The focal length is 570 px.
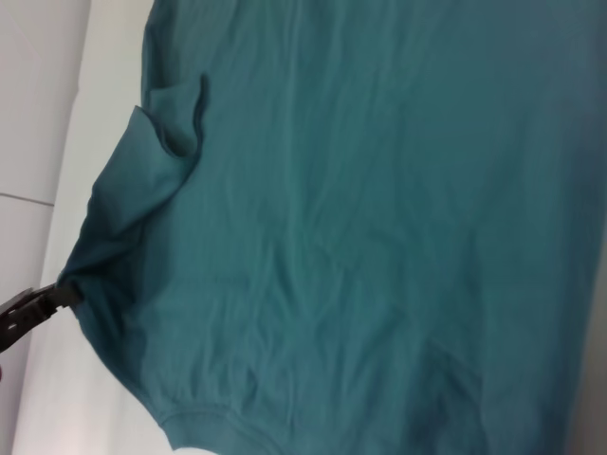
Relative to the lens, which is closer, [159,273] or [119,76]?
[159,273]

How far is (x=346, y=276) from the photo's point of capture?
0.347m

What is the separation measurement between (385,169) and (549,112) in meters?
0.099

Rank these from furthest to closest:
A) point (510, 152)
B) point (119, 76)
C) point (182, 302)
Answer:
point (119, 76), point (182, 302), point (510, 152)

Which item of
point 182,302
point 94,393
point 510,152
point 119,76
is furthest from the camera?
point 119,76

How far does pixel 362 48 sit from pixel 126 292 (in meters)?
0.319

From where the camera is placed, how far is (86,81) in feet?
2.868

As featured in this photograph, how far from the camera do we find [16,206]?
899 mm

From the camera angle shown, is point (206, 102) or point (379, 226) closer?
point (379, 226)

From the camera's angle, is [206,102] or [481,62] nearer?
[481,62]

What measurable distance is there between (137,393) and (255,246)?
0.190 m

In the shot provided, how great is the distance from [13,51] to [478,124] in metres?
0.852

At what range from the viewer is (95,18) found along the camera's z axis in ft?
2.991

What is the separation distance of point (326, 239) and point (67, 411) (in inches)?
17.63

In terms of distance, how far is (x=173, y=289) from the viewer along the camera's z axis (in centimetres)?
49.0

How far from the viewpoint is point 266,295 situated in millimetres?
395

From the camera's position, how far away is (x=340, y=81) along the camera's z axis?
38.1 cm

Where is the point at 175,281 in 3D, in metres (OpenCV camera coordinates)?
(-0.113, 0.043, 0.491)

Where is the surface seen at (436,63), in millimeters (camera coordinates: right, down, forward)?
(73, -96, 329)

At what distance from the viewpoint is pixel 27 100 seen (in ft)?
3.014

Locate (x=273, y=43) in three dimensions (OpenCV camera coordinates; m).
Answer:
(-0.027, -0.144, 0.441)

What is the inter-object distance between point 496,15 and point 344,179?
12.5cm

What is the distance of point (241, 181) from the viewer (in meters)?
0.443
